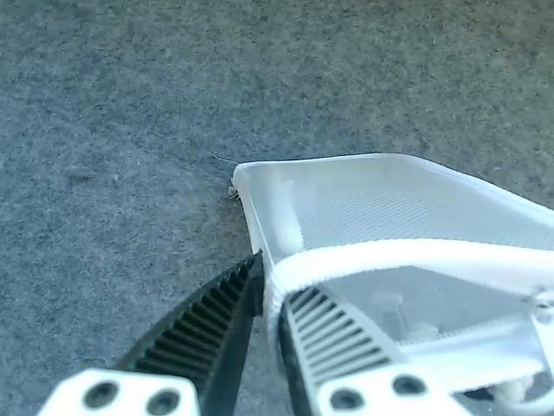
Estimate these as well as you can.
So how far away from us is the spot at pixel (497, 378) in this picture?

Approximately 105mm

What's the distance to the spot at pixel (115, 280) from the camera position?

Approximately 284mm

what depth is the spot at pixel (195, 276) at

Approximately 288mm

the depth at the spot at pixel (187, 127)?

Approximately 315mm

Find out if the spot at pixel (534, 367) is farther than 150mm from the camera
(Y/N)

N

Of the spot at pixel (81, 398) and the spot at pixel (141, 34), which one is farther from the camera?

The spot at pixel (141, 34)

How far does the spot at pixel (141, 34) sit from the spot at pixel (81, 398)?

Approximately 329mm

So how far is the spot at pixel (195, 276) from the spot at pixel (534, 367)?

Approximately 224mm

